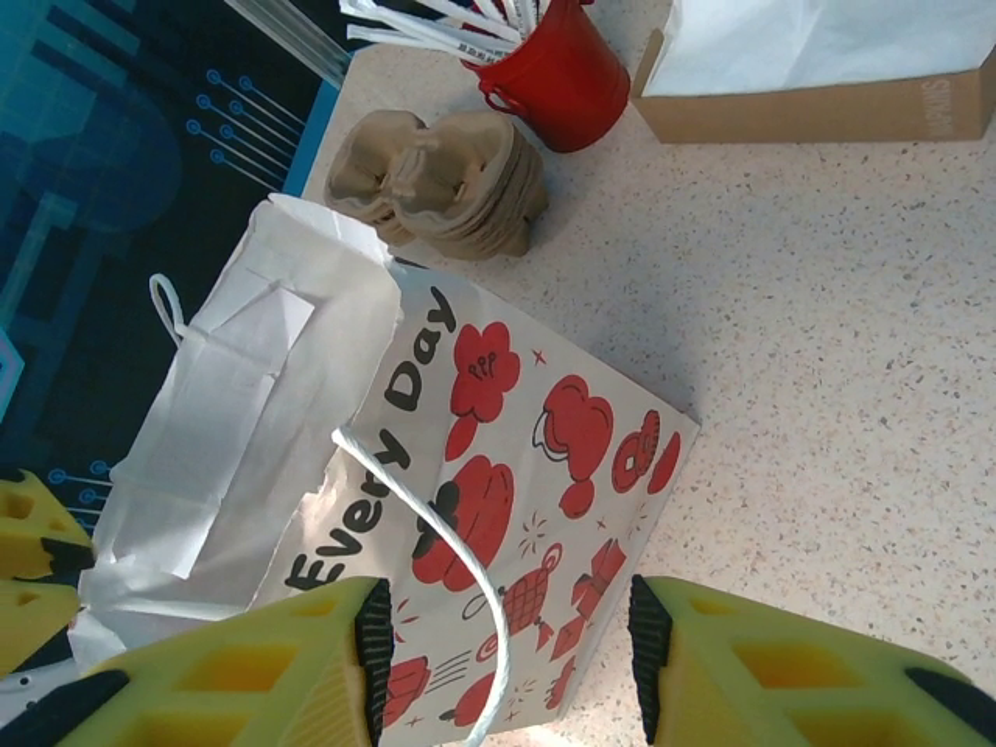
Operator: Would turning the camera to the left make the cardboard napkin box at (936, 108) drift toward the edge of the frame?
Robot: yes
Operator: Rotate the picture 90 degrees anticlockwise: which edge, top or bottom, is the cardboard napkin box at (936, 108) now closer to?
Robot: top
